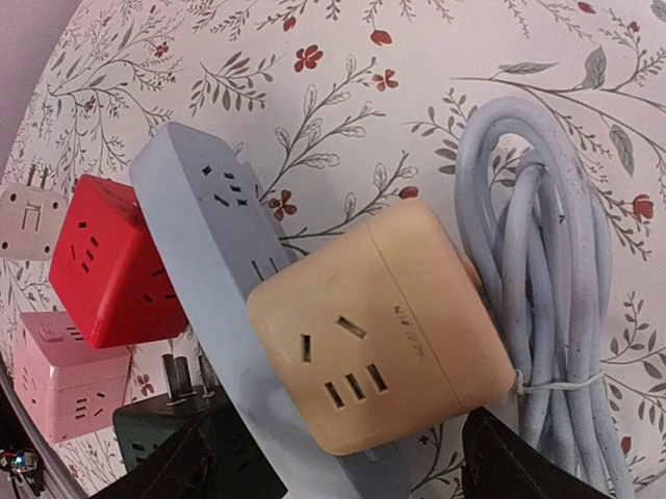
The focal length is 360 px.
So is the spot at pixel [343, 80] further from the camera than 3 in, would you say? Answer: yes
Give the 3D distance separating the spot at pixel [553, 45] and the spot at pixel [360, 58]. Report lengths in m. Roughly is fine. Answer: Roughly 0.09 m in a straight line.
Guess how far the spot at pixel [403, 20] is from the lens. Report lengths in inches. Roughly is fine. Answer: Somewhere near 6 in.
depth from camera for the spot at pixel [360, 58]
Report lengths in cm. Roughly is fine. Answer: 16 cm.
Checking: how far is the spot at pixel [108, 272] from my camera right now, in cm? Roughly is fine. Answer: 12 cm.
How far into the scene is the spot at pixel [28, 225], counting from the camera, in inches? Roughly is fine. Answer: Somewhere near 8 in.
